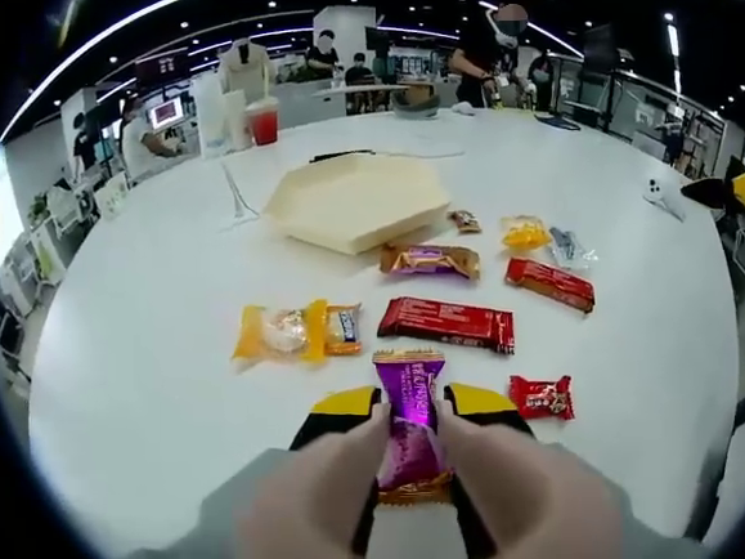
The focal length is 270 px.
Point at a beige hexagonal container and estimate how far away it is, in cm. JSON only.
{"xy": [358, 201], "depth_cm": 32.1}
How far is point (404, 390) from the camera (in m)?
0.120
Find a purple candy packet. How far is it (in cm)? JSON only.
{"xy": [411, 437], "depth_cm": 9.8}
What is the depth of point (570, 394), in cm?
14.1
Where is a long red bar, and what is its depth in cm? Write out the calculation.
Location: (445, 322)
Opposite edges: (445, 342), (451, 302)
Size in the image = √((451 - 445)² + (342 - 302)²) = 40 px
Real size ≈ 2.8 cm
Depth = focal length × real size / size in the image = 270 × 2.8 / 40 = 18.9 cm
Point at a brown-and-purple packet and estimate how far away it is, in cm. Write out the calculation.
Location: (430, 260)
Opposite edges: (381, 256), (479, 264)
Size in the image = √((479 - 381)² + (264 - 256)²) = 98 px
Real size ≈ 8.5 cm
Depth = focal length × real size / size in the image = 270 × 8.5 / 98 = 23.4 cm
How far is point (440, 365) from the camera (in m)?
0.131
